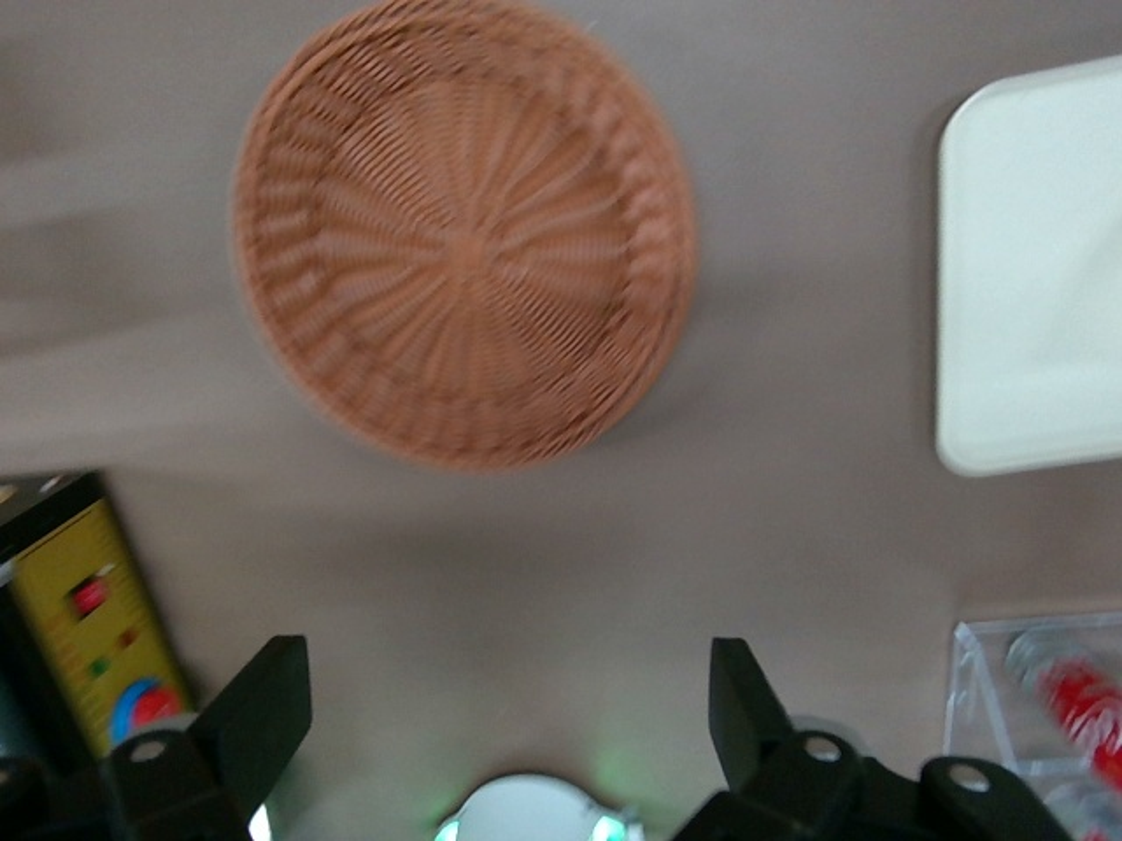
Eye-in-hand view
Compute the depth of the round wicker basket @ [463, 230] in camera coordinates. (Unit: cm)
The round wicker basket @ [463, 230] has a depth from the camera of 46.3 cm.
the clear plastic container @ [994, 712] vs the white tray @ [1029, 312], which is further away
Between the clear plastic container @ [994, 712] and the white tray @ [1029, 312], the greater distance from the camera belongs to the clear plastic container.
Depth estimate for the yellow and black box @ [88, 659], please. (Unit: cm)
From the lens, the yellow and black box @ [88, 659] is about 53.2 cm away.
